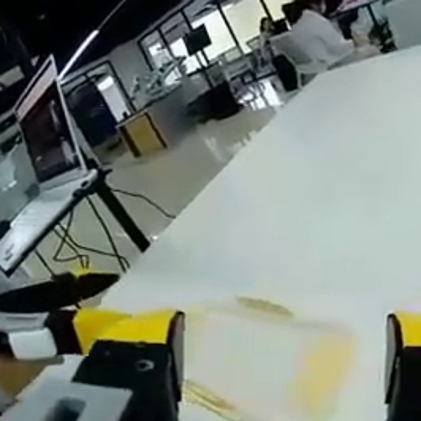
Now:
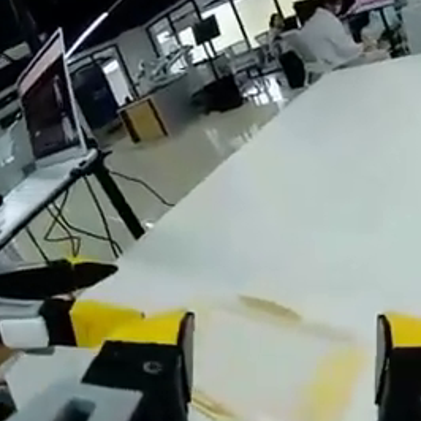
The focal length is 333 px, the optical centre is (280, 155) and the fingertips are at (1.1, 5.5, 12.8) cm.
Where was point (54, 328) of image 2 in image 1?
[61, 338]
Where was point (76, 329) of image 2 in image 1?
[81, 337]
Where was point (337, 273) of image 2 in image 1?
[329, 270]
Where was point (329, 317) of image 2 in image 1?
[321, 311]
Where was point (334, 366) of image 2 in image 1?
[326, 358]
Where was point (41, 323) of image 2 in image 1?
[48, 334]
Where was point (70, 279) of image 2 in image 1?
[75, 291]
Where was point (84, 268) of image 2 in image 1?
[88, 279]
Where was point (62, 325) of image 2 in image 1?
[68, 334]
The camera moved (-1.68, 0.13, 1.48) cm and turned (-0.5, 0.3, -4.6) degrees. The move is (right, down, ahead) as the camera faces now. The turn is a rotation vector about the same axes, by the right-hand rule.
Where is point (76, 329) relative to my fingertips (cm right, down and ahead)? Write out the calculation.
In image 1: (81, 337)
Lens distortion: significant, but it mostly cancels in the depth
Corrected for the turn = (81, 337) rotated by (0.5, -0.3, 4.6) degrees = (66, 317)
Disparity in y = 317 − 329 = -12 px
Pixels from centre = 317 − 155 = 162 px
Depth = (focal length × move down − pixels from centre × move ahead) / disparity = (333 × 0.13 − 162 × 1.48) / (-12) = (43.29 − 239.76) / (-12) = -196.47 / (-12) = 16.4 cm
Right of the camera ≈ -13.2 cm
Down from the camera ≈ 11.3 cm
Offset = (right, down, depth) − fingertips = (-13.2, 11.3, 16.4) − (1.1, 5.5, 12.8) = (-14.3, 5.8, 3.6) cm
Between the fingers? no
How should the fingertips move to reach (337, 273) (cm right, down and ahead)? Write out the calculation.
In image 1: (329, 270)
Lens distortion: too large to triangulate
Depth ≈ 29.6 cm
Right of the camera ≈ 5.3 cm
Down from the camera ≈ 11.0 cm
Offset = (right, down, depth) − fingertips = (5.3, 11.0, 29.6) − (1.1, 5.5, 12.8) = (4.2, 5.5, 16.8) cm
Between the fingers? no
